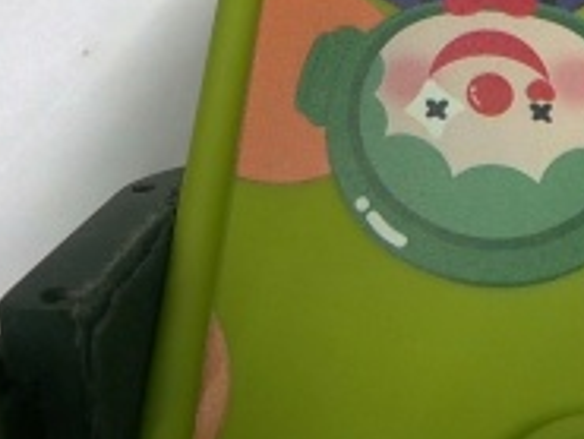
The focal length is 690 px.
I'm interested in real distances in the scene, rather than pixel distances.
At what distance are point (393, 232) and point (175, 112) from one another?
0.365ft

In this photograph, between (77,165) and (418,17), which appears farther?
(77,165)

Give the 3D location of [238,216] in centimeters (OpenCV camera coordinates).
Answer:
(-0.5, 0.0, 7.7)

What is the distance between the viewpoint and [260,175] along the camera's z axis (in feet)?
0.257

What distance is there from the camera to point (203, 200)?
77 millimetres

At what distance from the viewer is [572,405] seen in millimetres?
64

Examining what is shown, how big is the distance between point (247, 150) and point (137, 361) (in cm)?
2.5

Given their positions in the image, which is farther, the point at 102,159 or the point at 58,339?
the point at 102,159

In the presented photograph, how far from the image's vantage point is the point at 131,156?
172mm

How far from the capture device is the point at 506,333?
67mm

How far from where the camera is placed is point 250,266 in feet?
0.245

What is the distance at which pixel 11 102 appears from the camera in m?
0.179

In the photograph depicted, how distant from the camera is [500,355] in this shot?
0.067 metres

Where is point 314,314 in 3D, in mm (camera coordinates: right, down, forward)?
(3, 10, 72)

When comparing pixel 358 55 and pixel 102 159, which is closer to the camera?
pixel 358 55

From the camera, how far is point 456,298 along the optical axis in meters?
0.069

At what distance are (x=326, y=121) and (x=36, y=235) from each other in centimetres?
11.0

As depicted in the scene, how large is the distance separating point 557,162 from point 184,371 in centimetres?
4.4

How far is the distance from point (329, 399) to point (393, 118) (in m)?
0.031

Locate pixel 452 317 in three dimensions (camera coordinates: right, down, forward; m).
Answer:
(0.016, 0.010, 0.069)

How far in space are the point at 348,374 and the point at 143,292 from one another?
0.022m
